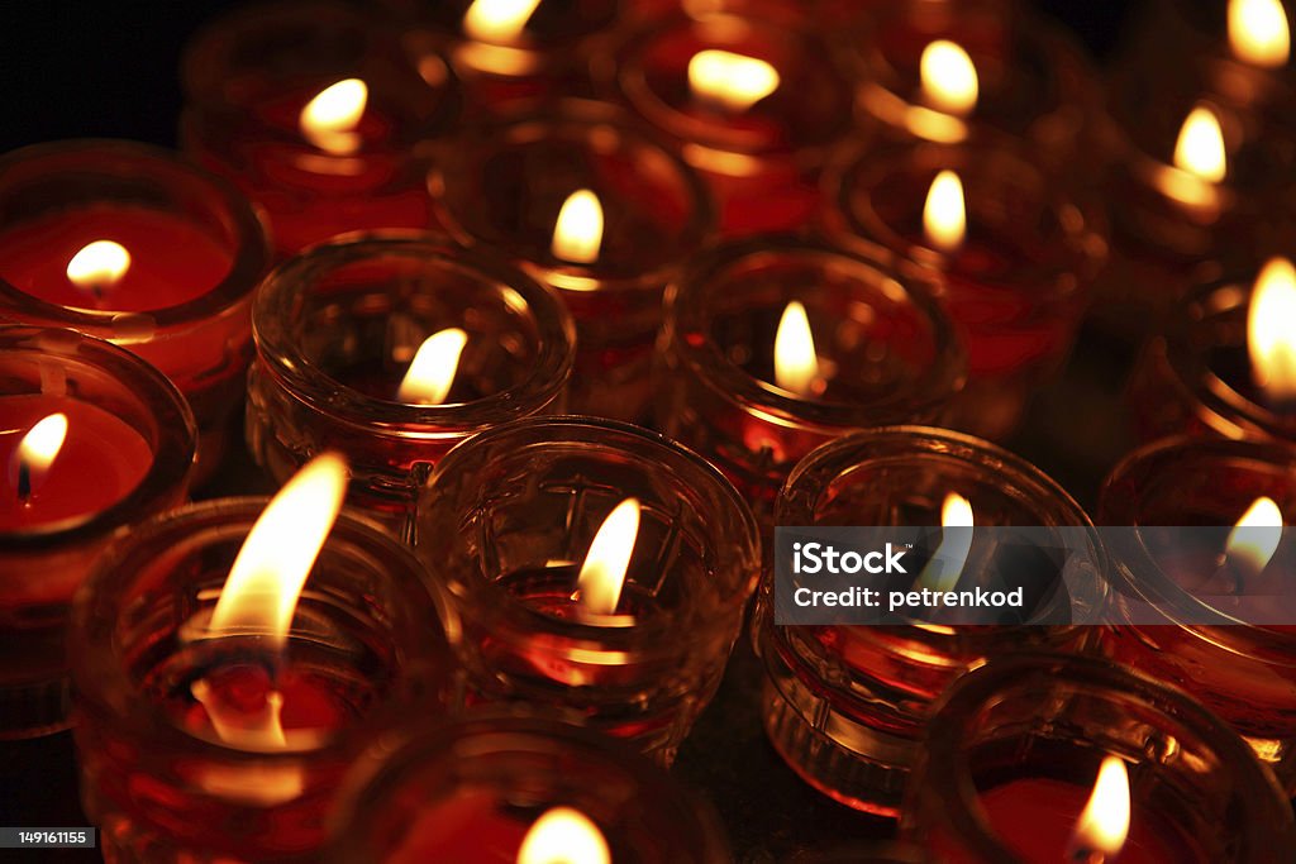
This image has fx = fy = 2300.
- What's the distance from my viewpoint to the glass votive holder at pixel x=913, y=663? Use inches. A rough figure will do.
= 13
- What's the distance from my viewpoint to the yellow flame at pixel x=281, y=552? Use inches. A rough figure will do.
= 13
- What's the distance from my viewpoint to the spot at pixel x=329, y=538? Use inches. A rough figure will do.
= 13
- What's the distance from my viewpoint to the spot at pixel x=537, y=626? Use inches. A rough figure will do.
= 12
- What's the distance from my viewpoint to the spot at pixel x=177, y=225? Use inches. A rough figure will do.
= 16
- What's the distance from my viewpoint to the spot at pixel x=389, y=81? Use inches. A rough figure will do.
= 17
